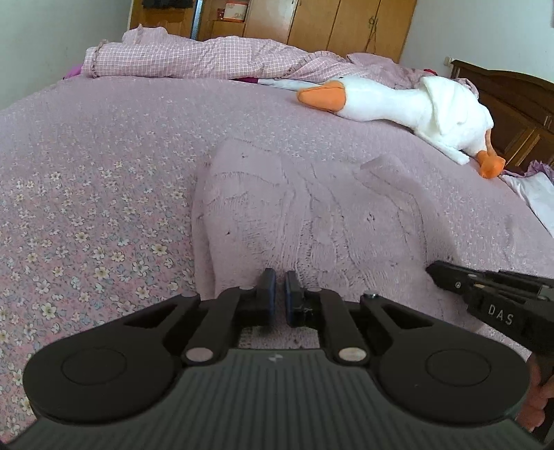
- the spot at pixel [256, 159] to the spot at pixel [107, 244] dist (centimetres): 14.0
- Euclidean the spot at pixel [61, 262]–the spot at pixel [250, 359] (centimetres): 17.6
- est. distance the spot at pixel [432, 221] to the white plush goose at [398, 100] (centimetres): 60.0
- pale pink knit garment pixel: [311, 207]
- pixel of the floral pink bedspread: [86, 207]
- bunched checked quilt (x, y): [207, 58]
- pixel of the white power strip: no white power strip visible
